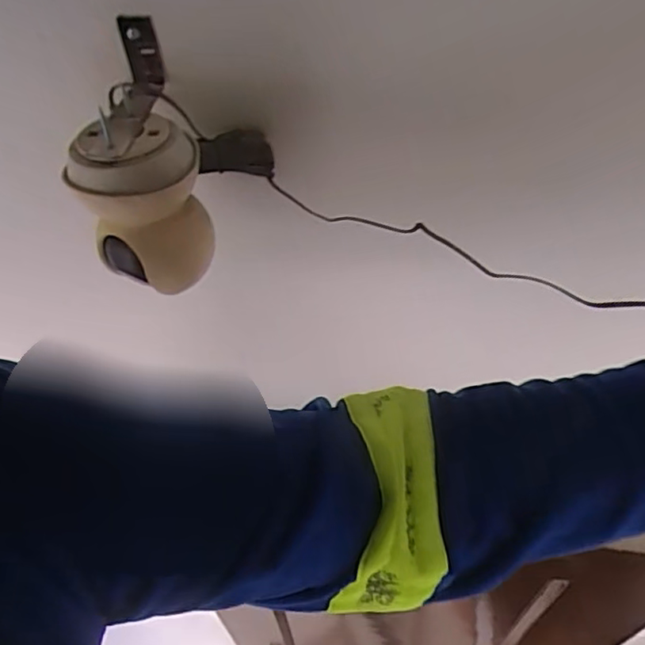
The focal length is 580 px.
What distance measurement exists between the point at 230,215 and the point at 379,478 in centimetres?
27.6

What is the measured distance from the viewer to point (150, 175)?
338 millimetres

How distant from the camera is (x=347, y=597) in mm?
288

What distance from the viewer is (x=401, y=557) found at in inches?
10.47

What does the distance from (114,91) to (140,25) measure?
4.5cm

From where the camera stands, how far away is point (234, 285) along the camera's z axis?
53.5 cm

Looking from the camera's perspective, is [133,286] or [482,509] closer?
[482,509]

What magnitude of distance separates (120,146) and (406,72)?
19.8cm

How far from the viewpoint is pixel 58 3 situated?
0.359 m

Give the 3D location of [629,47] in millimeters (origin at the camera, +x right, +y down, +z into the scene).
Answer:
(195, -175, 370)

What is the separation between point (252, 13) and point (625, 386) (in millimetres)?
267

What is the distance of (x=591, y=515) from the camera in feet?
0.839

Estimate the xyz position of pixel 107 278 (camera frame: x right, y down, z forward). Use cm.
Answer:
(-19.6, -4.0, 52.8)

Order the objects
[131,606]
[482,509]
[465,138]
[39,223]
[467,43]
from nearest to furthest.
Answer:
[131,606] < [482,509] < [467,43] < [465,138] < [39,223]

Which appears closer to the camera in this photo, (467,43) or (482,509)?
(482,509)

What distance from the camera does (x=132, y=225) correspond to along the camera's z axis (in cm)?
36.4

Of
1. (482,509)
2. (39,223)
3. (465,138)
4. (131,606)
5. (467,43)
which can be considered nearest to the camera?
(131,606)

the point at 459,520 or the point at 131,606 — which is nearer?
the point at 131,606

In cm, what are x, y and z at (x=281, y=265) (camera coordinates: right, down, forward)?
(-3.6, -5.0, 51.5)

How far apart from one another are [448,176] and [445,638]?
2146 millimetres

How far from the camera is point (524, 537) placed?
0.266m

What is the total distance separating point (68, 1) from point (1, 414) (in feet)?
0.894

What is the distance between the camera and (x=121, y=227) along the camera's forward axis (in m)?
0.367
